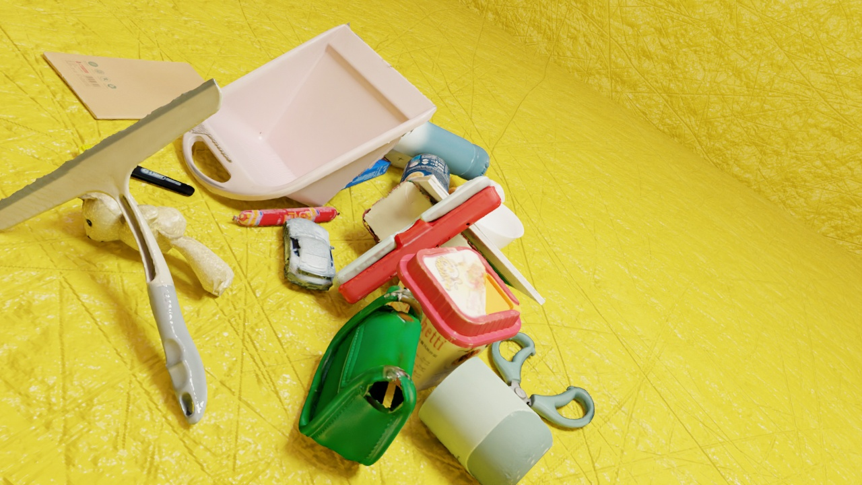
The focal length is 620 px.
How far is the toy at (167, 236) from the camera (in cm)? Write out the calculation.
Edge pixels: (82, 203), (234, 273)
True size ≈ 15.9 cm
Size in pixels = √((234 - 82)² + (273 - 203)²) = 167 px
Depth = focal length · true size / size in pixels = 620 · 15.9 / 167 = 59.0 cm
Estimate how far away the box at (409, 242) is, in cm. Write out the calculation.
Edge pixels: (340, 292), (495, 186)
True size ≈ 20.6 cm
Size in pixels = √((495 - 340)² + (292 - 186)²) = 188 px
Depth = focal length · true size / size in pixels = 620 · 20.6 / 188 = 67.9 cm
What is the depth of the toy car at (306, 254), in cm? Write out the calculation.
Edge pixels: (309, 219), (309, 289)
True size ≈ 7.9 cm
Size in pixels = 289 - 219 = 70 px
Depth = focal length · true size / size in pixels = 620 · 7.9 / 70 = 70.0 cm
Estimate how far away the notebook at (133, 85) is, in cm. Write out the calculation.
Edge pixels: (53, 68), (204, 80)
True size ≈ 20.6 cm
Size in pixels = √((204 - 53)² + (80 - 68)²) = 151 px
Depth = focal length · true size / size in pixels = 620 · 20.6 / 151 = 84.6 cm
